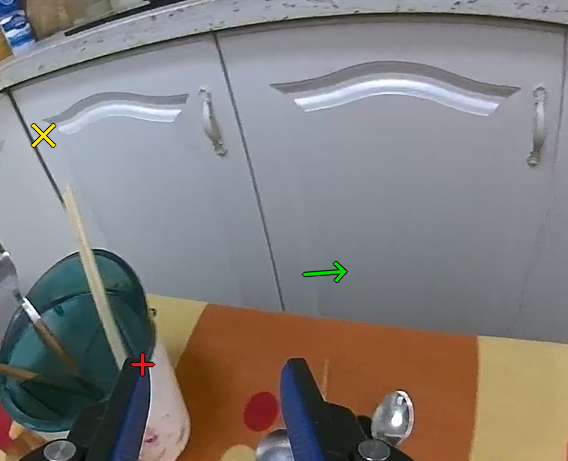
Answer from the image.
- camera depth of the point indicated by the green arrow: 28.3 inches.
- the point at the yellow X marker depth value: 28.0 inches.
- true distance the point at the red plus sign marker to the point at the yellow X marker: 30.3 inches.
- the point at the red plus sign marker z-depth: 4.3 inches.
